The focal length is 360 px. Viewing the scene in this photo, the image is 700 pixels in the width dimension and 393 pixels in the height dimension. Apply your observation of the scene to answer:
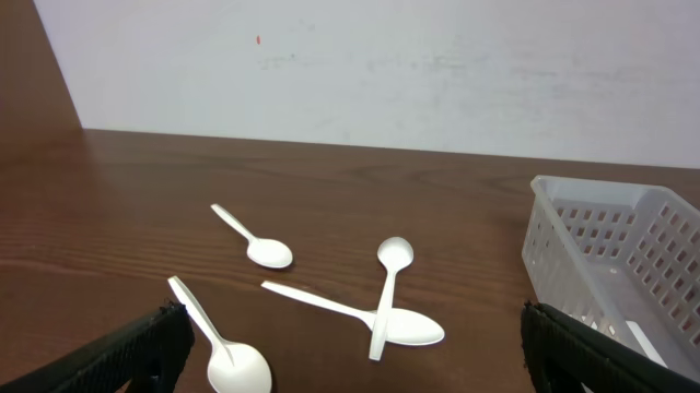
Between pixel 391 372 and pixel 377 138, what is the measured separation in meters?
0.412

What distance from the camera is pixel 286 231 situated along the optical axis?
404 millimetres

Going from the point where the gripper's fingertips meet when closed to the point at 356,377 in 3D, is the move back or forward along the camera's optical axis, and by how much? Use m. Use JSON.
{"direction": "forward", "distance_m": 0.162}

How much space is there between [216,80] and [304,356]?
1.573 feet

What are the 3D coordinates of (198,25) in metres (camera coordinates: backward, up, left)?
(-0.539, 0.262, 0.236)

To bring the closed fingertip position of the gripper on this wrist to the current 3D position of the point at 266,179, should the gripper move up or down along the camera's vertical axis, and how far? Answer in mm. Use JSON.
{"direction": "up", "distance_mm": 58}

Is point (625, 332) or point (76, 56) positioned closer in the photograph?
point (625, 332)

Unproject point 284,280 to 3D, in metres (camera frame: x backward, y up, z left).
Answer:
(-0.339, -0.080, 0.065)

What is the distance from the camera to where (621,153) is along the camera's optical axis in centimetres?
58.0

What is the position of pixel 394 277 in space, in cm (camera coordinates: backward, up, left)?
(-34.0, -7.8, -4.0)

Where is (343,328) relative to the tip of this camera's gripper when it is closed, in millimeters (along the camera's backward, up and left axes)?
(-199, -75, 6)

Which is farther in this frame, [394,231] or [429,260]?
[394,231]

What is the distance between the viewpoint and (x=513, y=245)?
0.395 m

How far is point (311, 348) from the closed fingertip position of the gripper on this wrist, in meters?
0.202

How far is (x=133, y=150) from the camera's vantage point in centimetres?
57.9

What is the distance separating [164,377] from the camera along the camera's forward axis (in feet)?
0.276

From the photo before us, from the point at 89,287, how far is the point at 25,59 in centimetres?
45.0

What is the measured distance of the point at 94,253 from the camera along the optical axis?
0.361m

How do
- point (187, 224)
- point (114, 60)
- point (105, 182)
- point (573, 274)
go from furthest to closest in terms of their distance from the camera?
1. point (114, 60)
2. point (105, 182)
3. point (187, 224)
4. point (573, 274)

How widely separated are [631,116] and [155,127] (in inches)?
31.39

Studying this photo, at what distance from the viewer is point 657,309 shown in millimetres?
316

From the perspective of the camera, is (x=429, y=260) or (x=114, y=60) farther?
(x=114, y=60)

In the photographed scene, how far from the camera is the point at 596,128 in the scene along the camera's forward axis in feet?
1.851

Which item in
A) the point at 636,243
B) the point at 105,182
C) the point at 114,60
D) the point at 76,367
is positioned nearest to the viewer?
the point at 76,367

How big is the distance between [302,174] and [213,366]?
31.3 cm

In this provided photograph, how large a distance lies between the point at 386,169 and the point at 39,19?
23.53 inches

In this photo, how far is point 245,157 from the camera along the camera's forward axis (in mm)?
564
